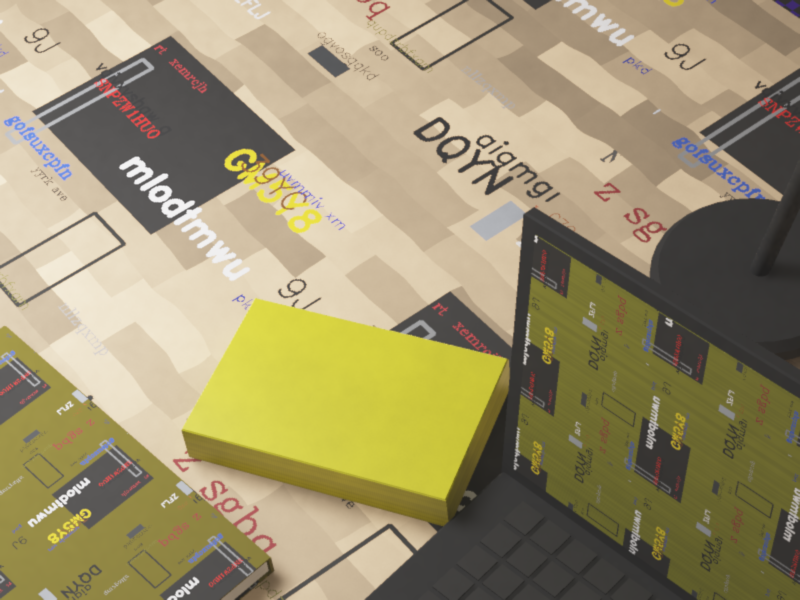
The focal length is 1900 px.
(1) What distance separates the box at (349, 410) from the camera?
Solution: 108.3 cm
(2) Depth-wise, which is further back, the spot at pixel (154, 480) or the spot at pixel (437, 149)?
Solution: the spot at pixel (437, 149)
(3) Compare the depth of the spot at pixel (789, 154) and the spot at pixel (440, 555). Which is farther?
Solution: the spot at pixel (789, 154)
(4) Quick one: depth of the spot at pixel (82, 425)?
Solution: 111.0 cm
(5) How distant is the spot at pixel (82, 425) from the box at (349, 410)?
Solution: 16.0 cm
